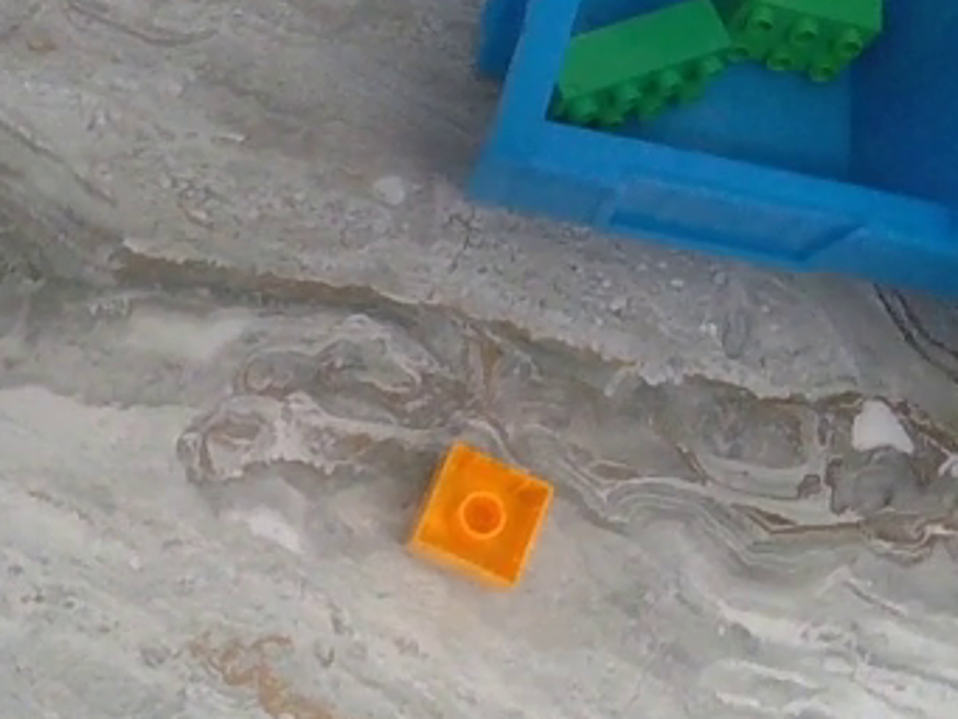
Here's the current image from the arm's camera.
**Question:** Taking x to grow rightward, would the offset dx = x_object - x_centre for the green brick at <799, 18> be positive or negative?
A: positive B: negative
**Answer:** A: positive

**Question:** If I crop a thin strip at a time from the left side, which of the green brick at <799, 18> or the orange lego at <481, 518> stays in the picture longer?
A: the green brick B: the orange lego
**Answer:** A: the green brick

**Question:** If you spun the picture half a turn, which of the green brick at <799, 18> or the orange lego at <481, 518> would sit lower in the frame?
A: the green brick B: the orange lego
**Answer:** A: the green brick

